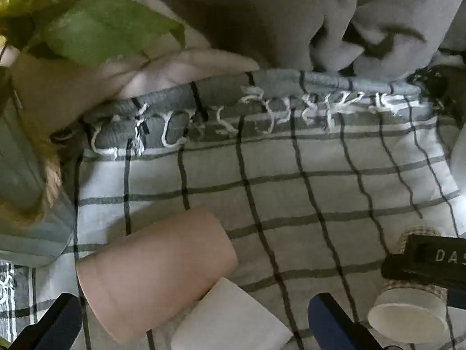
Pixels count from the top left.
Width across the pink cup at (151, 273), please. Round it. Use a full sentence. The width across the pink cup at (151, 273) works out to 6 cm.
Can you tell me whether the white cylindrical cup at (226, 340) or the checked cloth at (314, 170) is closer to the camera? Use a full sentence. In this photo, of the white cylindrical cup at (226, 340) and the checked cloth at (314, 170), the one closer to the camera is the white cylindrical cup.
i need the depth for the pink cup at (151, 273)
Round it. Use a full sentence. The pink cup at (151, 273) appears at a camera distance of 18 cm.
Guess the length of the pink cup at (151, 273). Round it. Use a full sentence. Along its longest axis, the pink cup at (151, 273) measures 10 cm.
